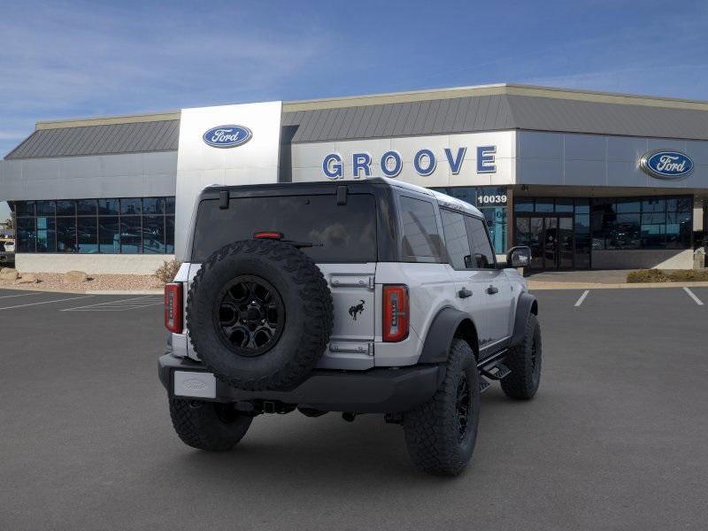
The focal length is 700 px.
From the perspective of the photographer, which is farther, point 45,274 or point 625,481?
point 45,274

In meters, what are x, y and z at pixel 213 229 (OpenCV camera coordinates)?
(-0.99, -0.25, 4.95)

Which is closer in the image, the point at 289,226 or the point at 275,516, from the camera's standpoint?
the point at 275,516

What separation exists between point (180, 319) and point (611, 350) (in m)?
7.31

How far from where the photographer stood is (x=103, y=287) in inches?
1054

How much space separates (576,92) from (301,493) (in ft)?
92.7

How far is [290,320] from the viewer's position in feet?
13.1

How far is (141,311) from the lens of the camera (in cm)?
1684

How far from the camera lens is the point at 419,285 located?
4.40 m

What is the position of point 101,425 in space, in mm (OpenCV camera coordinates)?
(-2198, 1389, 6102)

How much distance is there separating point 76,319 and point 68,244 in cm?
2144

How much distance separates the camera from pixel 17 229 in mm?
35969

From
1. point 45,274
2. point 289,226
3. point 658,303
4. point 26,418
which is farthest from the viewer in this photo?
point 45,274

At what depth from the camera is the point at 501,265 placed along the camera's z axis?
21.4ft

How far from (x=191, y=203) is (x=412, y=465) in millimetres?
27484

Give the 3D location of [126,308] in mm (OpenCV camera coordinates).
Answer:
(-5746, 1082, 17688)

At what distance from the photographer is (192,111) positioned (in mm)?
31609

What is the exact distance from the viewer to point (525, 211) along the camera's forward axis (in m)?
33.8

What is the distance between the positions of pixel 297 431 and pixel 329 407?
1.84 m

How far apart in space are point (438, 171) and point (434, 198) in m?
23.3

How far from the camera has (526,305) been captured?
6.96m

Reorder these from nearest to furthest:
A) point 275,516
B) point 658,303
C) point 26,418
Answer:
point 275,516
point 26,418
point 658,303
